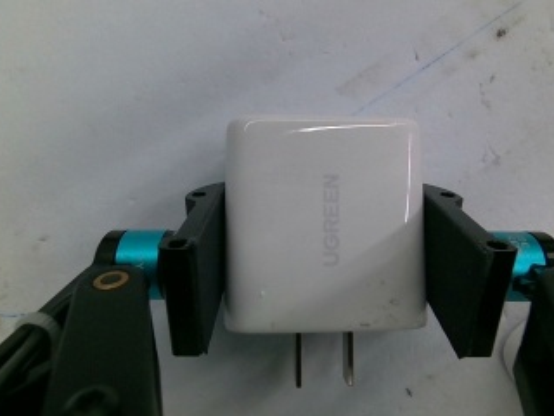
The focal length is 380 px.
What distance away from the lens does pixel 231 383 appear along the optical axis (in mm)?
105

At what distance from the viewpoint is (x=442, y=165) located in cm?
11.4

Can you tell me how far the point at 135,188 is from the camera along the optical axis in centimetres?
11.0

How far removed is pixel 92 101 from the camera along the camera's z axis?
0.367 ft

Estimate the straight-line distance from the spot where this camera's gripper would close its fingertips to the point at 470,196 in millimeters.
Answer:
48

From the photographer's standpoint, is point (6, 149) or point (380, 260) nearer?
point (380, 260)

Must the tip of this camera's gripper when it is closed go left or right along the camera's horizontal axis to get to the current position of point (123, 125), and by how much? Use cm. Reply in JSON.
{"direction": "left", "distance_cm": 5.7}

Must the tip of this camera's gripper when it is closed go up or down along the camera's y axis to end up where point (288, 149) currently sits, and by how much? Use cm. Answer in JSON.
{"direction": "up", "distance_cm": 1.9}

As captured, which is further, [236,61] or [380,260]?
[236,61]

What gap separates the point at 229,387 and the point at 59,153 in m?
0.083

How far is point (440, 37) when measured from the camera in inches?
4.68

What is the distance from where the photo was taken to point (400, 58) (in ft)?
0.385

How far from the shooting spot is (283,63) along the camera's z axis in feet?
0.379

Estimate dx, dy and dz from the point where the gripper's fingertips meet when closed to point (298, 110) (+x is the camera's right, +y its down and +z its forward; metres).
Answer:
(-0.006, -0.037, 0.001)

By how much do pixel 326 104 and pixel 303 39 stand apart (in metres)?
0.022

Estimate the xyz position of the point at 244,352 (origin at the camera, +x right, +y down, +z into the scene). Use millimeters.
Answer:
(-9, 41, 106)

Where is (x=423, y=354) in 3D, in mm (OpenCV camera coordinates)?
(43, 43, 108)

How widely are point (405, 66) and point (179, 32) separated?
0.234ft

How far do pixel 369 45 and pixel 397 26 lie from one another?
1.1 centimetres

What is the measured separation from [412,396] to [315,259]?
6.3cm

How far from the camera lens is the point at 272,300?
0.249 feet

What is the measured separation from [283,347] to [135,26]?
0.105 m

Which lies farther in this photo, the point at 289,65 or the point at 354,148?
the point at 289,65

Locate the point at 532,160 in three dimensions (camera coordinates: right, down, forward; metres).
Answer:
(0.081, -0.015, 0.116)

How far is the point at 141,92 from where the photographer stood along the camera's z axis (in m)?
0.113
